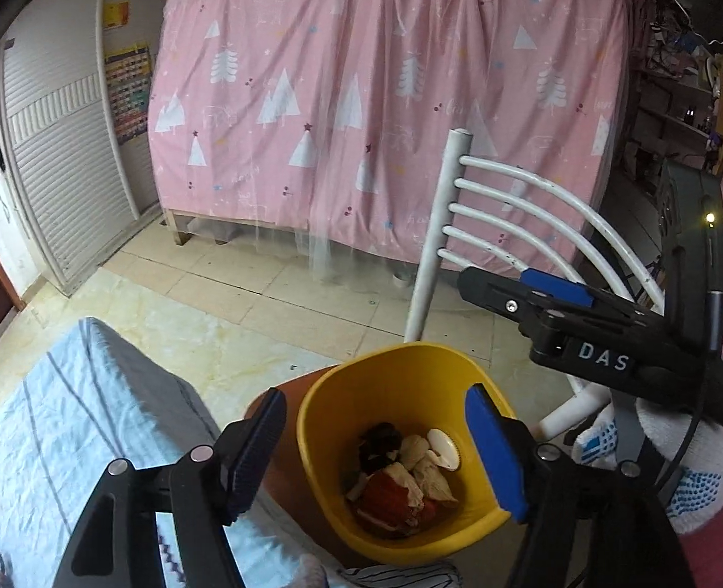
Tell which is farther away: the spot at (172, 353) or the spot at (362, 434).
=> The spot at (172, 353)
how far the spot at (522, 174) from the spot at (171, 384)
Measure in m.
=> Roughly 0.470 meters
What's the range from the camera to the spot at (455, 206)? Measure in m.
=> Roughly 0.391 meters
Is the spot at (171, 384) further away from the camera than the spot at (348, 433)?
=> No
